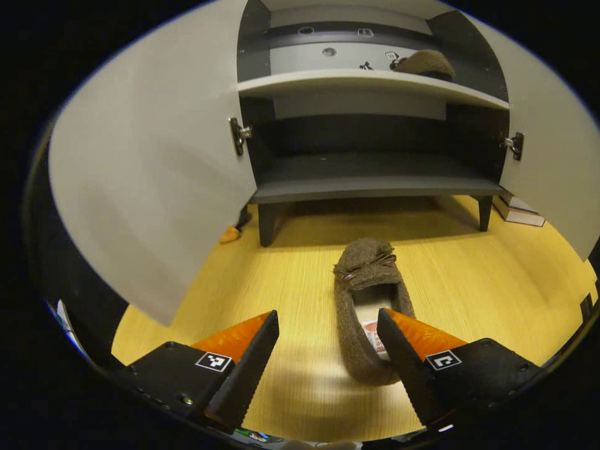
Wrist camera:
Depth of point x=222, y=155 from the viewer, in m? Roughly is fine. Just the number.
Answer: 0.20
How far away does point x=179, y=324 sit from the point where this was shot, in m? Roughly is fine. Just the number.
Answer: 0.25
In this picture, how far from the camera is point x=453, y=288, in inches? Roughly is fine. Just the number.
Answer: 9
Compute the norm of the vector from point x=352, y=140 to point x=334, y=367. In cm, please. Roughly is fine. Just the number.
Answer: 55
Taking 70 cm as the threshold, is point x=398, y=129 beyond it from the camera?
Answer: No
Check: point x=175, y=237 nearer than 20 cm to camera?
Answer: Yes
